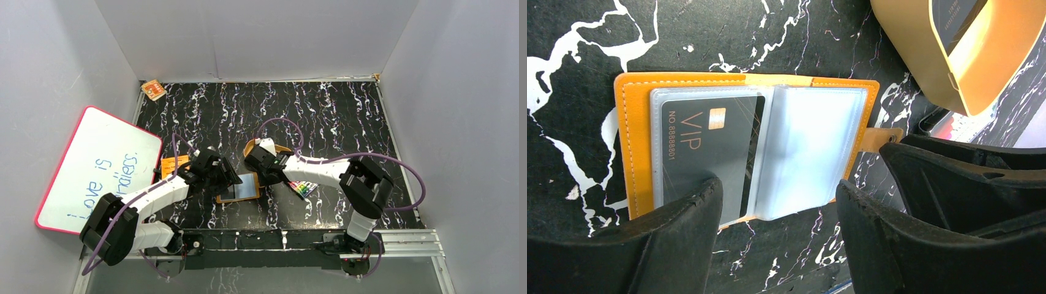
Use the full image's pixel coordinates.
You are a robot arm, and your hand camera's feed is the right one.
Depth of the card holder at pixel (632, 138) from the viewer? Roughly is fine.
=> About 0.11 metres
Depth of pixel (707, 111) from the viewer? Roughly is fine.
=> About 0.12 metres
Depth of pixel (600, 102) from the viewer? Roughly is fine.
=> About 0.11 metres
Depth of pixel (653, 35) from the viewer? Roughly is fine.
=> About 0.11 metres
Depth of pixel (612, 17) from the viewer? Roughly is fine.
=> About 0.10 metres
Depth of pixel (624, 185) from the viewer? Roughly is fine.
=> About 0.13 metres
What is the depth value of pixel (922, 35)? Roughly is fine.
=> About 0.14 metres
